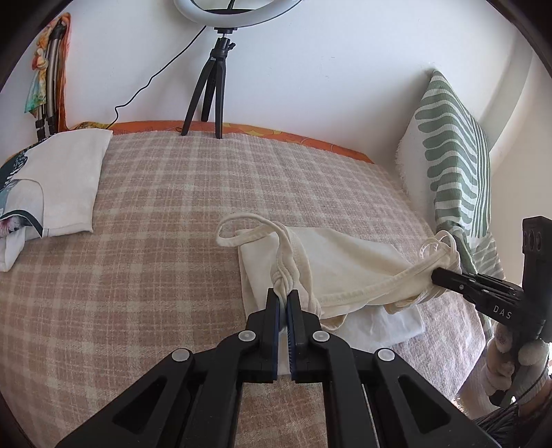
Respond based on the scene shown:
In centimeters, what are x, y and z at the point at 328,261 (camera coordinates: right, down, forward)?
(5.4, 2.5, 22.8)

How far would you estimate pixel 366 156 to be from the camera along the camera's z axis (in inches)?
24.67

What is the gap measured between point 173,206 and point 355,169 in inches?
16.26

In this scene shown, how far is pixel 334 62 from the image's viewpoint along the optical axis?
0.359 metres

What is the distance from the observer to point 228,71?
336mm

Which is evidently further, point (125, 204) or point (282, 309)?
point (125, 204)

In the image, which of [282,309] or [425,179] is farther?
[425,179]

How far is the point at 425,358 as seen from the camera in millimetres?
187

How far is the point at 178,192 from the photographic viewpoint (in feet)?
0.795

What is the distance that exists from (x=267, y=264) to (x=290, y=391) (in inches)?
4.65

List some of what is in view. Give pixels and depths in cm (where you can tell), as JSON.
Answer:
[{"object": "green-and-white patterned cushion", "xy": [452, 155], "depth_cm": 39.2}, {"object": "tripod", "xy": [214, 86]}, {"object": "checked bed cover", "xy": [166, 214], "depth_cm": 21.6}]

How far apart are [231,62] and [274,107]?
0.512ft

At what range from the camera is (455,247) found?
6.77 inches

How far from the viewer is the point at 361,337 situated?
186mm

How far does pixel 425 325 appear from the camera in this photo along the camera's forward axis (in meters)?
0.227

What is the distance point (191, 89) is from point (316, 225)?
1.284 ft

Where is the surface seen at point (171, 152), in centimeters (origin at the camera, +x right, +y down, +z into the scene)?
(-17.4, -14.0, 29.3)

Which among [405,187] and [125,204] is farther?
[405,187]
